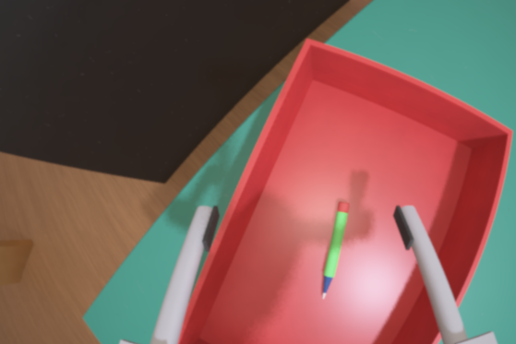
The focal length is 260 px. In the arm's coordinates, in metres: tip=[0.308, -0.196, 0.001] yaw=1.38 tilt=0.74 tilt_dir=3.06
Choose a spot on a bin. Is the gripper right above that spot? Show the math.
Bin: pixel (290, 217)
Spot straight below the gripper: (311, 209)
Error right in the image ≈ -0.018 m
Error up in the image ≈ -0.008 m
Image right, in the arm's axes = (cos(yaw), sin(yaw)) = (cos(1.38), sin(1.38)) = (0.190, 0.982)
Image up, in the arm's axes = (-sin(yaw), cos(yaw)) = (-0.982, 0.190)
Move = error right * image right + error up * image up = -0.018 * (0.190, 0.982) + (-0.008) * (-0.982, 0.190) = (0.004, -0.019) m
Target = tip + move = (0.308, -0.196) + (0.004, -0.019) = (0.312, -0.215) m
Distance to move = sqrt(0.004^2 + (-0.019)^2) = 0.019 m
Lined up (within 0.02 m)? 0.019 < 0.02, so yes
